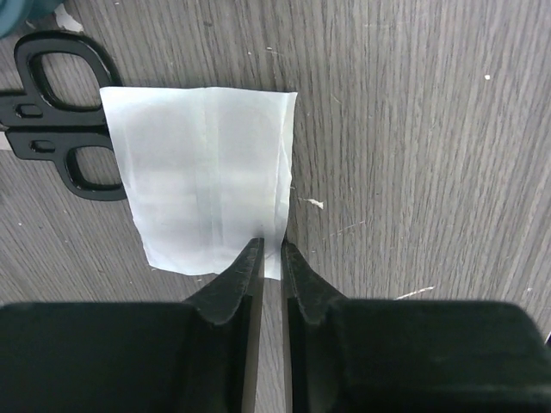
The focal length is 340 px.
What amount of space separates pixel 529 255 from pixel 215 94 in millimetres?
146

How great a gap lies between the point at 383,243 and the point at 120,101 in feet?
0.385

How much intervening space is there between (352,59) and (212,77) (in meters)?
0.047

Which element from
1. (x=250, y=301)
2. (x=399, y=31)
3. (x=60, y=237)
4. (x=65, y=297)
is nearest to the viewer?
(x=250, y=301)

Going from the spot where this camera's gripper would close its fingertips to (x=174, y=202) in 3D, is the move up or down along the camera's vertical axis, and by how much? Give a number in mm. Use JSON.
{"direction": "up", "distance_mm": 19}

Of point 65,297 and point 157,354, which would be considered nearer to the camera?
point 157,354

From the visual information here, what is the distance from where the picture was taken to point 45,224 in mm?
153

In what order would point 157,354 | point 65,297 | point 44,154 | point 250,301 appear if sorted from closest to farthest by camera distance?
point 157,354
point 250,301
point 44,154
point 65,297

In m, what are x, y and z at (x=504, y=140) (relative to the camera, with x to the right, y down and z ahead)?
(0.081, -0.024, 0.118)

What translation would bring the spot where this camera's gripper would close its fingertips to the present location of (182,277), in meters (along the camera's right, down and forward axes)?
(-0.043, 0.017, 0.015)

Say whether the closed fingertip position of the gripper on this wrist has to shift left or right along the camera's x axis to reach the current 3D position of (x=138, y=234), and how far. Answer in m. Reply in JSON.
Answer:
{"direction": "left", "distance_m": 0.060}

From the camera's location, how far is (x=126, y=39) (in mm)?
108

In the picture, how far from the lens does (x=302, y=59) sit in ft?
0.356

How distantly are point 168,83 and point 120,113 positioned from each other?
0.067 feet

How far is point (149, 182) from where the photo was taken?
5.24 inches

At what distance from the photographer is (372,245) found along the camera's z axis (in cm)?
14.7

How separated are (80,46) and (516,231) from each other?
17.7 cm

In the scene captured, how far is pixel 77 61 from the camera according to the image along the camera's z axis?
112 millimetres

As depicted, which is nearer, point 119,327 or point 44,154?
point 119,327

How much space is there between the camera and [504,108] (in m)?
0.112

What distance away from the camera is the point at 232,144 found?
0.123 m

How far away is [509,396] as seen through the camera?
2.9 cm

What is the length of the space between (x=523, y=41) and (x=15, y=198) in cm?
20.0

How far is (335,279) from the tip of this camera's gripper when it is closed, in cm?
3.6

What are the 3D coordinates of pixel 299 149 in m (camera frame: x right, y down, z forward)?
(0.009, -0.022, 0.125)

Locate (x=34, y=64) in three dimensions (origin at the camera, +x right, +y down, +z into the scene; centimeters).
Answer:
(-8.1, -4.8, 11.3)

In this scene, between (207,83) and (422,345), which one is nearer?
(422,345)
